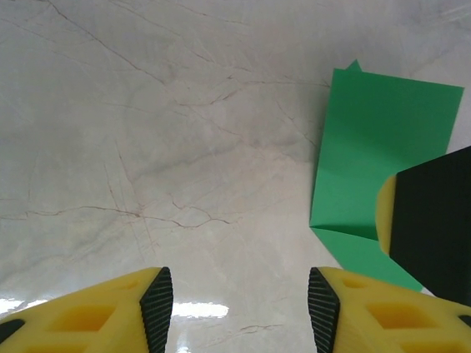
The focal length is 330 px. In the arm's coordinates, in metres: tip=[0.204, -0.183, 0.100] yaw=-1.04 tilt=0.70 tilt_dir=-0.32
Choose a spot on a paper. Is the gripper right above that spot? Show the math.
Paper: pixel (388, 125)
Going straight down, the gripper lands at: (148, 228)
Gap right in the image ≈ 0.144 m
Gap up in the image ≈ 0.054 m
Image right, in the arm's axes = (cos(yaw), sin(yaw)) = (cos(-1.04), sin(-1.04)) = (0.506, -0.862)
Image up, in the arm's axes = (-sin(yaw), cos(yaw)) = (0.862, 0.506)
Move = gap right × image right + gap up × image up = 0.144 × (0.506, -0.862) + 0.054 × (0.862, 0.506) = (0.119, -0.097) m
New position = tip + move = (0.204, -0.183) + (0.119, -0.097) = (0.323, -0.280) m
Distance to move = √(0.119² + (-0.097)²) = 0.154 m
Lined up (within 0.02 m)? 0.154 ≥ 0.02, so no
